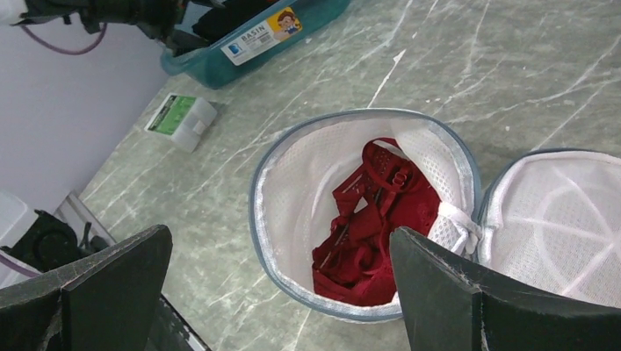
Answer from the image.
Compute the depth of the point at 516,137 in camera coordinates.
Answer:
14.4 in
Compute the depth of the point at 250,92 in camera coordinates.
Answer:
24.4 in
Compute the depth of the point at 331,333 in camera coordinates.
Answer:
13.9 in
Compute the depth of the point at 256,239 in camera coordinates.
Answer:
10.9 in
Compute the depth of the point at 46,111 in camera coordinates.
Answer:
26.5 in
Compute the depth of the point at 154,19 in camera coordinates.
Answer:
21.8 in
